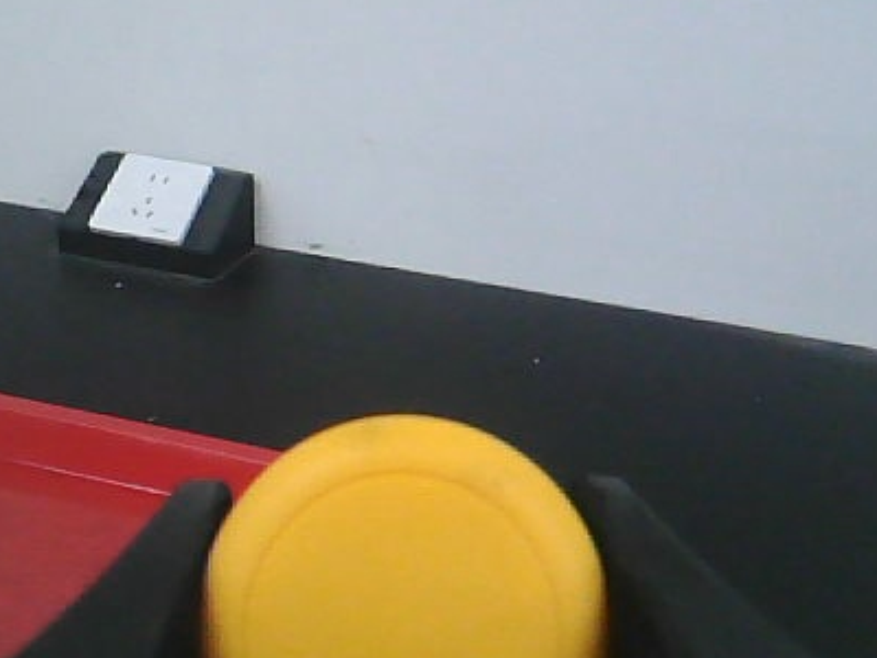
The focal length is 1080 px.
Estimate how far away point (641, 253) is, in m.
0.892
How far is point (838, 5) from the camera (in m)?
0.777
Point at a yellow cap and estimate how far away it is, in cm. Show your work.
Position in the image: (406, 586)
Opposite edges: (207, 632), (604, 632)
Apparent size = 604 - 207 = 397 px
Actual size: about 3.5 cm
Depth = focal length * actual size / apparent size = 1080 * 3.5 / 397 = 9.5 cm
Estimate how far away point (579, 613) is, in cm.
9.5
